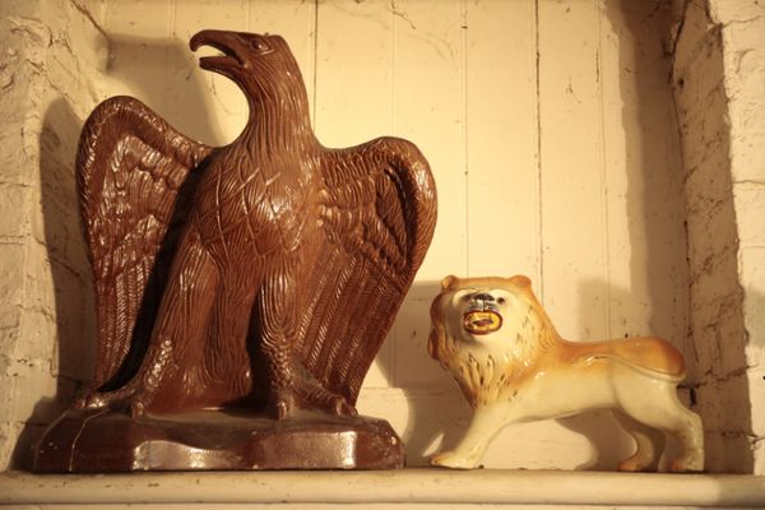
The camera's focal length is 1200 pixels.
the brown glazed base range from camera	1.2 meters
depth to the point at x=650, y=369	1.3 meters
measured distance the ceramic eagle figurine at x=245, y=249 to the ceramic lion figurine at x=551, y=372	0.4 meters
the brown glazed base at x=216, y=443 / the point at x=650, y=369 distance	0.5 meters
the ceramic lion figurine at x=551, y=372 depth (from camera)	1.3 meters
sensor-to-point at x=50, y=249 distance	1.4 meters
